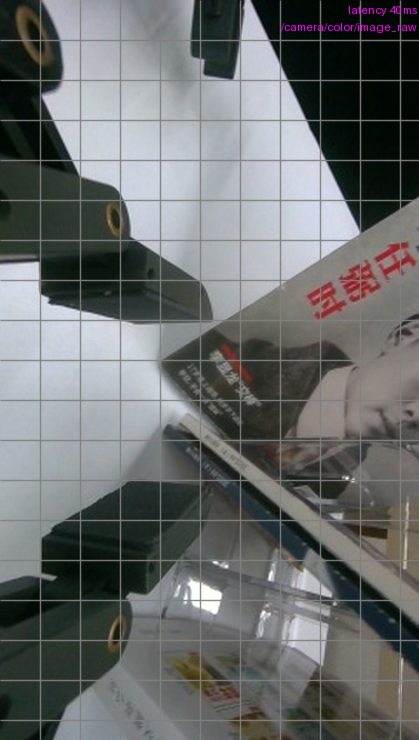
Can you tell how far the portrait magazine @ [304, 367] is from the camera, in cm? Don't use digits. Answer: Twenty-three centimetres
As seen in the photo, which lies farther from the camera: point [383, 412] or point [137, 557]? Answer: Point [383, 412]
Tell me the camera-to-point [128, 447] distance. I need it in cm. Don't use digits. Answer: Twenty-one centimetres
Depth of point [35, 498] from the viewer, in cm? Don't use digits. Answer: Seventeen centimetres
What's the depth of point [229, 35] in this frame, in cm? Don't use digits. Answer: Twenty-two centimetres
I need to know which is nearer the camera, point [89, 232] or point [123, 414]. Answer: Point [89, 232]
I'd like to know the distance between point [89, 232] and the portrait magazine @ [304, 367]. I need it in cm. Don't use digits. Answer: Nineteen centimetres
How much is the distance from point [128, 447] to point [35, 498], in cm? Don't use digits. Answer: Five centimetres
